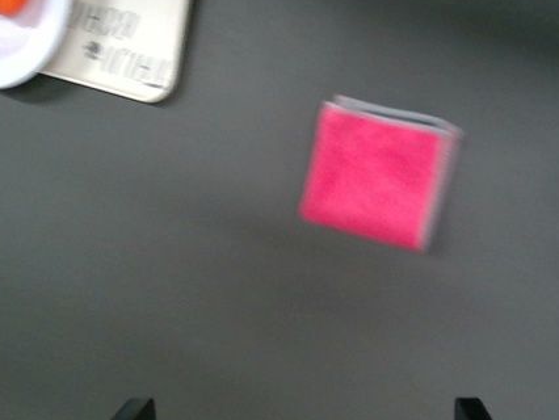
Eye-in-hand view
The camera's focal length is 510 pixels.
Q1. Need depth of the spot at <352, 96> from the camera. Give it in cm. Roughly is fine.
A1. About 48 centimetres.

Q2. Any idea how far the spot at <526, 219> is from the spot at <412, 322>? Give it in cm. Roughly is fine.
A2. I'd say 14 centimetres.

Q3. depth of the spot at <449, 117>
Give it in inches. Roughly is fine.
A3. It's about 18 inches away.

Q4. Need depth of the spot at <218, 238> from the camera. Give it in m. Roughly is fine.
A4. The camera is 0.55 metres from the spot at <218, 238>.

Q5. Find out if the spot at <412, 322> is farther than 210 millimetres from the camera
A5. yes

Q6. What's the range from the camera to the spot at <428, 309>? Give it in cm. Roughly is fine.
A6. The camera is 48 centimetres from the spot at <428, 309>.

